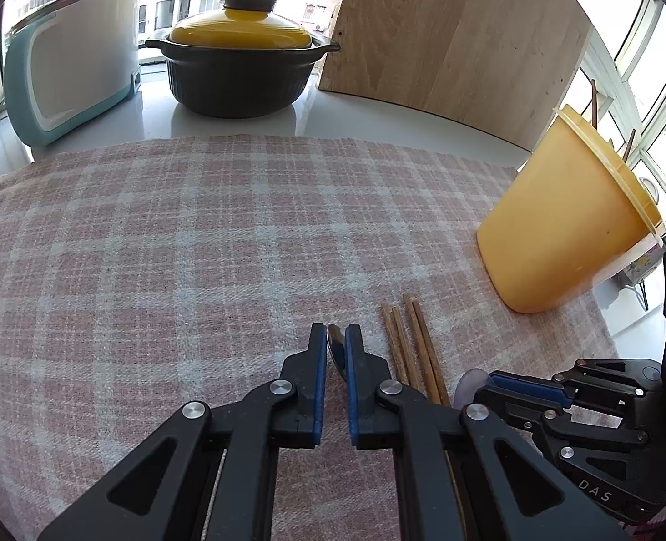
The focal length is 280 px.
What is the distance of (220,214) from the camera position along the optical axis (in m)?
0.16

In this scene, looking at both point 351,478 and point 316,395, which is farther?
point 351,478

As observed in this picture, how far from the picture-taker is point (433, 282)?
18.2 cm

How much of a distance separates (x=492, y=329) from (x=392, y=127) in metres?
0.25

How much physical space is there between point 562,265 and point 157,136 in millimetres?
329

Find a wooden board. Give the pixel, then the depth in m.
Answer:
(460, 42), 0.279 m

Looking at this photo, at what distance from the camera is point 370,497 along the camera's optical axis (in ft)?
0.33

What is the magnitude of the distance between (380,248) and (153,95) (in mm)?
301

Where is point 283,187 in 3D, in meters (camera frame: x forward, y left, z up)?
(0.190, 0.035, 0.059)

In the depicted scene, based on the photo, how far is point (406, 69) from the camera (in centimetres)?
30.9

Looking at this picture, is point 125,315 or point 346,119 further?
point 346,119

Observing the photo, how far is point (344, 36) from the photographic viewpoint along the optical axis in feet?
0.83

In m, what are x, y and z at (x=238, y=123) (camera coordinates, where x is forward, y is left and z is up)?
(0.223, 0.088, 0.135)

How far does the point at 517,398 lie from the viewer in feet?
0.37

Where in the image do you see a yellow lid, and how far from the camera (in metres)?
(240, 32), 0.159 metres

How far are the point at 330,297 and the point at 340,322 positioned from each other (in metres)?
0.01

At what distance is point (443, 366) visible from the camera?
0.493 ft

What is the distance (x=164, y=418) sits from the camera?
0.317ft

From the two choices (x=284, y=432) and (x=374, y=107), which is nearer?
(x=284, y=432)
